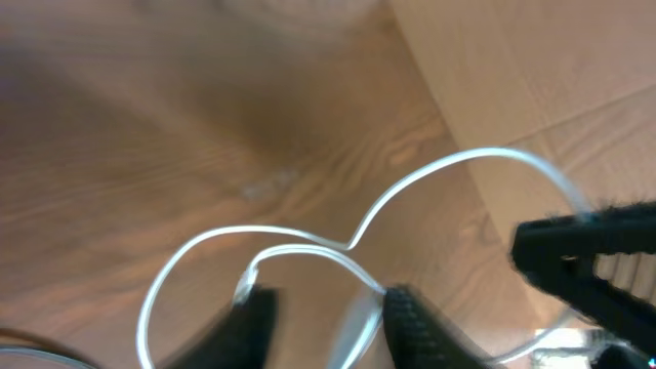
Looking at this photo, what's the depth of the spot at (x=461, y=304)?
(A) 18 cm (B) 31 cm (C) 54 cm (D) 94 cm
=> C
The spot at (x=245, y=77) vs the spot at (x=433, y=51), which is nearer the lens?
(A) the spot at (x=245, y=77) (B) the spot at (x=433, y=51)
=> A
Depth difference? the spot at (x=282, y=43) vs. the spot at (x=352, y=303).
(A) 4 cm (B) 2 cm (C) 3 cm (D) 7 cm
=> D
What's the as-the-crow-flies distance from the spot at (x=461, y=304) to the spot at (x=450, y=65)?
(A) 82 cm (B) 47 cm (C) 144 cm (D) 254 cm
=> B
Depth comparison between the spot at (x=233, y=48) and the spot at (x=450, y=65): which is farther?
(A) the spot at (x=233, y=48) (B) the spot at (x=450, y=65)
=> B
